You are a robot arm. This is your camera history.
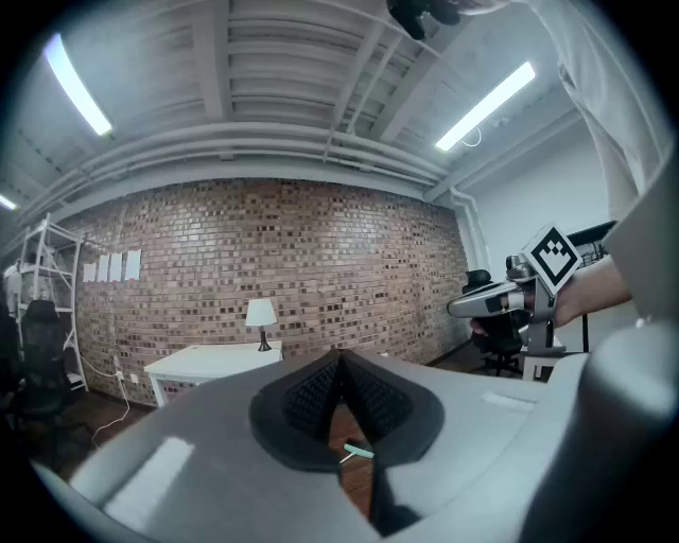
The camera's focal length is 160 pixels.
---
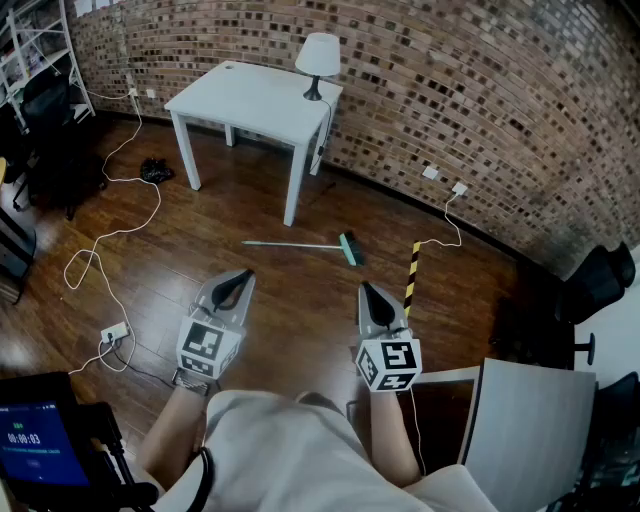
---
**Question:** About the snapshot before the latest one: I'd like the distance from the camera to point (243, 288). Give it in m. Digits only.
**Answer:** 1.26

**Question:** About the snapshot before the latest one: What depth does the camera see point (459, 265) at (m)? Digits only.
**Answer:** 2.31

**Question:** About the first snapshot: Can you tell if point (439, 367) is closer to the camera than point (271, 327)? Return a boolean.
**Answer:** False

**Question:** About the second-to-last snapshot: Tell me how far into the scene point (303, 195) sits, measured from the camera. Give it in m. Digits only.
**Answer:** 1.60

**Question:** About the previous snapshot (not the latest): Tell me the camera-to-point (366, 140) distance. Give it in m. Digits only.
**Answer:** 1.37

